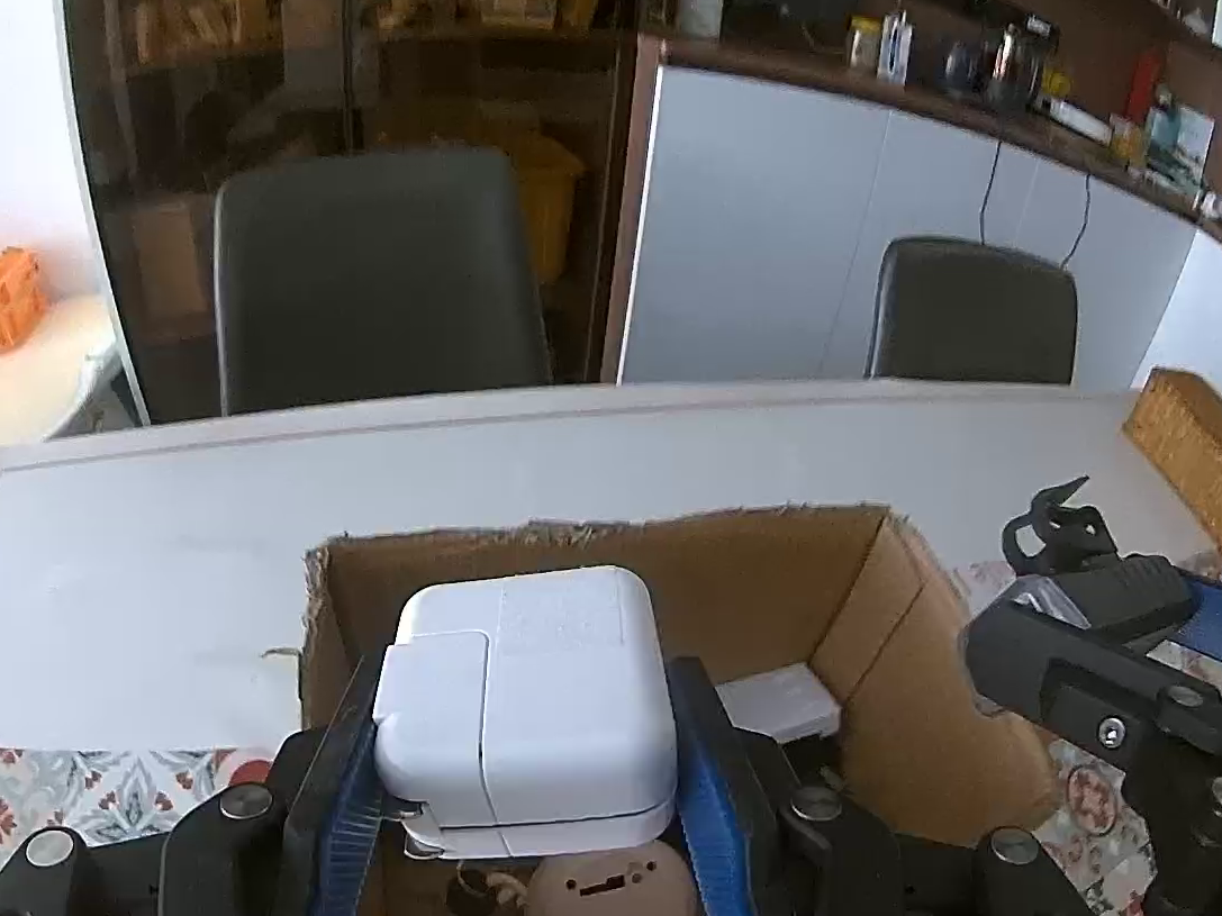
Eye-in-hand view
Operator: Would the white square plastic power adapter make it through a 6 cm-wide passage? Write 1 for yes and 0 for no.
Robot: 1
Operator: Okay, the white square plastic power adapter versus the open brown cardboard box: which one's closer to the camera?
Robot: white square plastic power adapter
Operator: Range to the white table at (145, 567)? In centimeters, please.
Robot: 40.8
